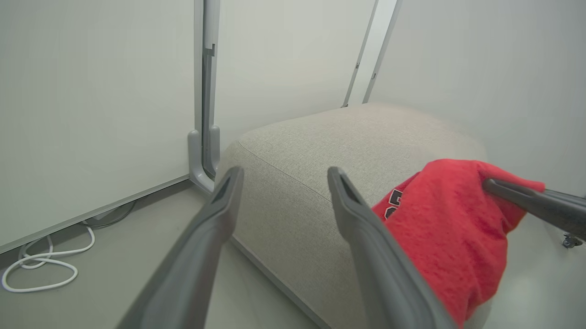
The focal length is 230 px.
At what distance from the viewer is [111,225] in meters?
0.628

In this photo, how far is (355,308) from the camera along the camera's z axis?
1.126 feet

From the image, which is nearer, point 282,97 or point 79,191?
point 79,191

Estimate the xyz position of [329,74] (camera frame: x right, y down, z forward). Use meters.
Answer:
(0.196, -0.446, 1.194)

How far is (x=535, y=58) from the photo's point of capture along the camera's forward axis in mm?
959

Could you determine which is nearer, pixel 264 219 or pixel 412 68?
pixel 264 219

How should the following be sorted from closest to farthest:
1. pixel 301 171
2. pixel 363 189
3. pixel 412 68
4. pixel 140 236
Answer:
pixel 363 189 < pixel 301 171 < pixel 140 236 < pixel 412 68

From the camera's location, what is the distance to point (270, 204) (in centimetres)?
41.9

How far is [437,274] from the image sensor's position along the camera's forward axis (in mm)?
149

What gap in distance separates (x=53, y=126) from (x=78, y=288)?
35.7cm

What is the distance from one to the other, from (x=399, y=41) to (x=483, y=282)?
139.0 centimetres

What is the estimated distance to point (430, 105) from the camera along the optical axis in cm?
125.5

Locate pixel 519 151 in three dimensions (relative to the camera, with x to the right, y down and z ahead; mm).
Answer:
(1165, -33, 1105)

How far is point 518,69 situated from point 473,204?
1.334m

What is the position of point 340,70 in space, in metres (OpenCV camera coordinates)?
(0.273, -0.496, 1.270)

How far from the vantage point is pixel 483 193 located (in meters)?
0.168

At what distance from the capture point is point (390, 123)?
0.708 m

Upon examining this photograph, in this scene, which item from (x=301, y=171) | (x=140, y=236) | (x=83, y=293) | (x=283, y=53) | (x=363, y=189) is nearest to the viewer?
(x=363, y=189)

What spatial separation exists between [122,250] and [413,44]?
1.536m

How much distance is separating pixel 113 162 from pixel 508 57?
5.323 ft

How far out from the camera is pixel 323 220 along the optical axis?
35.9 cm

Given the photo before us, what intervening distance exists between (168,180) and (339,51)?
3.315 ft
